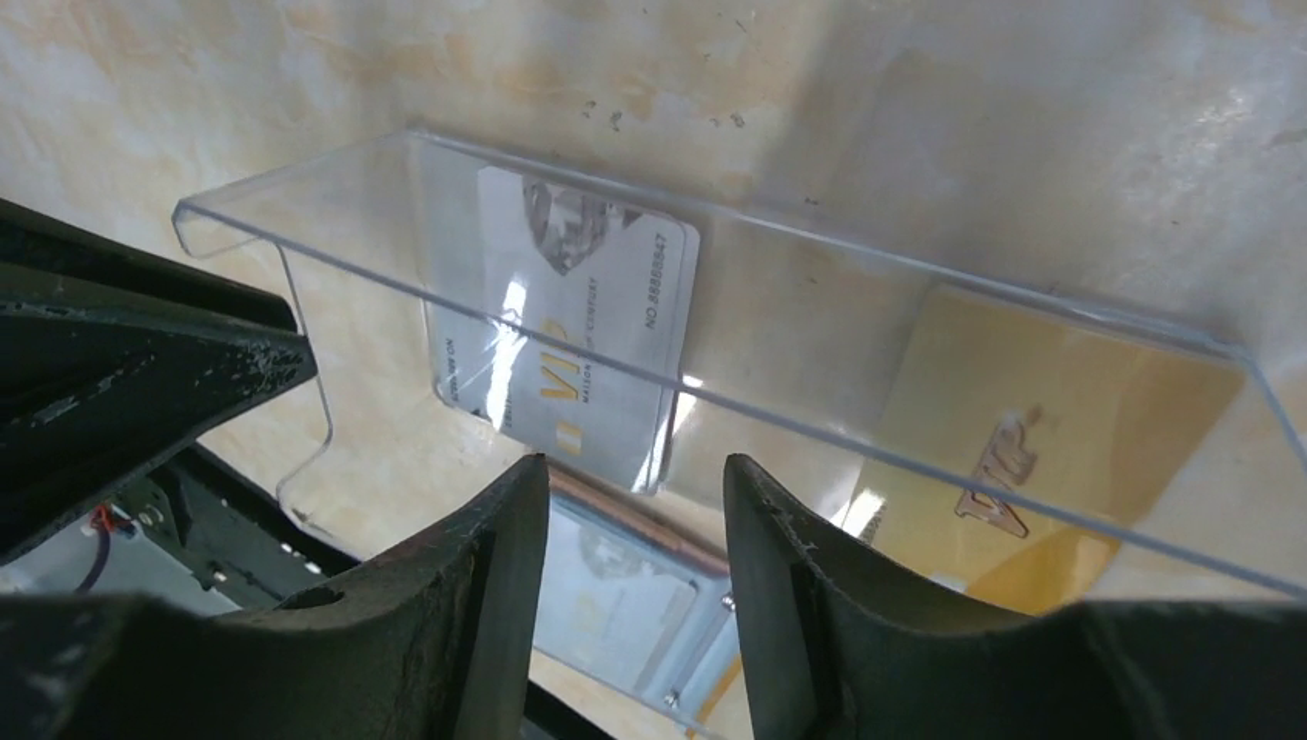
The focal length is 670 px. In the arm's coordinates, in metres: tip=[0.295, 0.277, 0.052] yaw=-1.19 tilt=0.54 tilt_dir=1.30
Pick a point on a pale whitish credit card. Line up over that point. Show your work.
Pale whitish credit card: pixel (592, 258)
Going straight down, the gripper lands at: (696, 389)
Offset right in the picture ≈ -0.030 m
Offset up in the picture ≈ 0.031 m
Picture right, in the arm's axes = (cos(yaw), sin(yaw)) = (cos(-1.19), sin(-1.19)) = (0.372, -0.928)
Picture up, in the arm's axes = (-sin(yaw), cos(yaw)) = (0.928, 0.372)
Move = offset right × picture right + offset up × picture up = -0.030 × (0.372, -0.928) + 0.031 × (0.928, 0.372) = (0.018, 0.039) m
Target = tip + move = (0.295, 0.277) + (0.018, 0.039) = (0.313, 0.316) m
Distance to move = √(0.018² + 0.039²) = 0.043 m
Lined up before moving (within 0.02 m)? 0.043 ≥ 0.02, so no
